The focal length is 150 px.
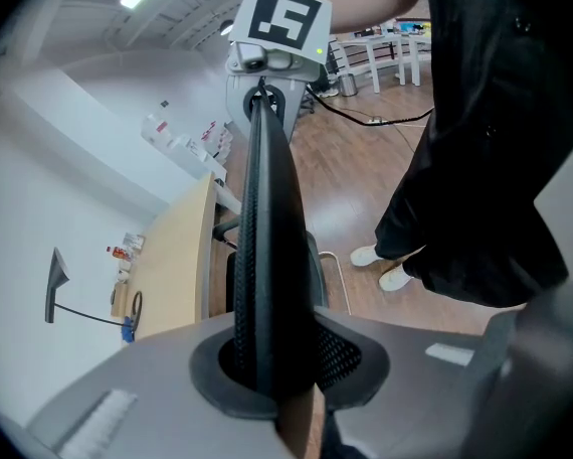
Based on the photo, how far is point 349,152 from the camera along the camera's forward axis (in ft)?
4.260

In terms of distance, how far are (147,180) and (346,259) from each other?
1.725m

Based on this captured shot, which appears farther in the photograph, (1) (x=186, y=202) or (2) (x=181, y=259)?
(1) (x=186, y=202)

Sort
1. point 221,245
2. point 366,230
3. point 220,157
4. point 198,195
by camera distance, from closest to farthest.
point 198,195 → point 366,230 → point 221,245 → point 220,157

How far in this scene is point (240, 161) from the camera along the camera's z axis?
218.5cm

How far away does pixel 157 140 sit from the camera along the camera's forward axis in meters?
1.289

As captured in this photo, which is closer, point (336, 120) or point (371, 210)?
point (371, 210)

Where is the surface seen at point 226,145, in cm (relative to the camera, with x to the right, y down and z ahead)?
(-114.0, -161.5, 254.3)

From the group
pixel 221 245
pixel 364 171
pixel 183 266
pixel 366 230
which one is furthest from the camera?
pixel 221 245

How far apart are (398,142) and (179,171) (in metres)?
2.272

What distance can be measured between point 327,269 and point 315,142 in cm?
138.9

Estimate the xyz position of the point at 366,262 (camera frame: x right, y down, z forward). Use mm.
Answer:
(494, 202, 859)

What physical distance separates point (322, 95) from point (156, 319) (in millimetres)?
3147

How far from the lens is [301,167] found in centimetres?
148.9

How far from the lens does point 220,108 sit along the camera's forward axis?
312.7cm

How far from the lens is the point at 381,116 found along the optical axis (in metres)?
1.311

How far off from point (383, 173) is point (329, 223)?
625 mm

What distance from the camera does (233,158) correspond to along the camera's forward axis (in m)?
2.348

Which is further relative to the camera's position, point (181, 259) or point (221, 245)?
point (221, 245)

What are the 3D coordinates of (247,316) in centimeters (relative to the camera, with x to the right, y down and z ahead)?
(-1.7, 3.9, 6.1)

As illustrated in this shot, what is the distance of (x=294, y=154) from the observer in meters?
1.629

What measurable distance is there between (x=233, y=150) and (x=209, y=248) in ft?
8.526

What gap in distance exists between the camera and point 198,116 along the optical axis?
245.7 cm
